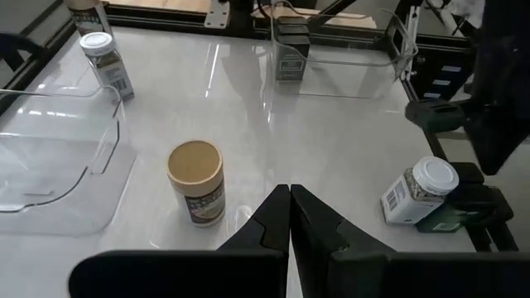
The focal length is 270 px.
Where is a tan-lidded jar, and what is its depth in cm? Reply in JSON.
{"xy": [197, 182], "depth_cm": 26.3}
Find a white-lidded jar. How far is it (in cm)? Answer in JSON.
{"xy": [418, 190], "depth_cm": 29.7}
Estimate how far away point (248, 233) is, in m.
0.07
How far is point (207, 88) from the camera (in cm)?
51.7
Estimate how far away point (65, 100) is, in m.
0.47
